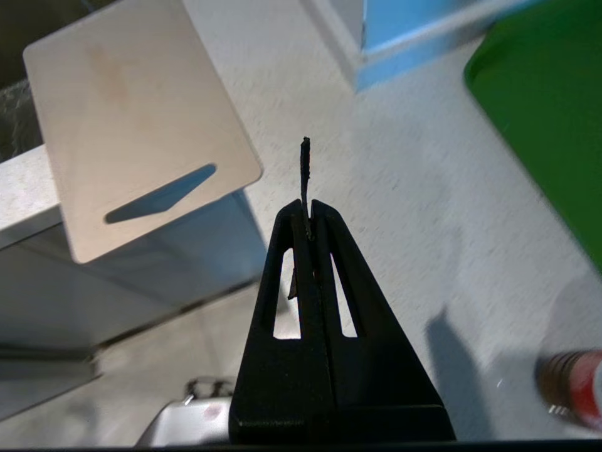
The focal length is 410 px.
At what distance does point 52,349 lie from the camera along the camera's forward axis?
107.0cm

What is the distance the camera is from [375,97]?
1.679 feet

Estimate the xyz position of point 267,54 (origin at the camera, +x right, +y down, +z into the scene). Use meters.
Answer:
(-0.048, -0.236, 0.551)

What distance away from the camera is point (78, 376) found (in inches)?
46.23

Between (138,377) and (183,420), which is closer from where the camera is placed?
(183,420)

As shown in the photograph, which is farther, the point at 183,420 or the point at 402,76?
the point at 183,420

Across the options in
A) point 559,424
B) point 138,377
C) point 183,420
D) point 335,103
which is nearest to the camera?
point 559,424

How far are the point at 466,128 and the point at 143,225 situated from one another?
0.406 meters

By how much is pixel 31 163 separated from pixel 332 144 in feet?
1.366

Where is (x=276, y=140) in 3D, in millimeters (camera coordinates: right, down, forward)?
(-32, -108, 508)

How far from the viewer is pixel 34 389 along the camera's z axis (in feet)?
3.546

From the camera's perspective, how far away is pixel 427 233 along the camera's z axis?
45.4 centimetres

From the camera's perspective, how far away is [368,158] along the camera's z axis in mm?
488

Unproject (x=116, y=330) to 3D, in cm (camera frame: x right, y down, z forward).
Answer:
(-54.4, 30.7, 114.1)

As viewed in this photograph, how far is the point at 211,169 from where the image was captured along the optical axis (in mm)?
506

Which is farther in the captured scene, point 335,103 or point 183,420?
point 183,420

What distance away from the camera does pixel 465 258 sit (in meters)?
0.442

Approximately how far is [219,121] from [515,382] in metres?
0.444

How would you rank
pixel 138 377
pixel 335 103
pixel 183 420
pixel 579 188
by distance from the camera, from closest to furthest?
1. pixel 579 188
2. pixel 335 103
3. pixel 183 420
4. pixel 138 377

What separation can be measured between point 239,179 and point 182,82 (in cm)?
17.6

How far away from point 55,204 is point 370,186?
41.0 centimetres

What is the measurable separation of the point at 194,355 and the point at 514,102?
1.106 m

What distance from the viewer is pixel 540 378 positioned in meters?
0.396
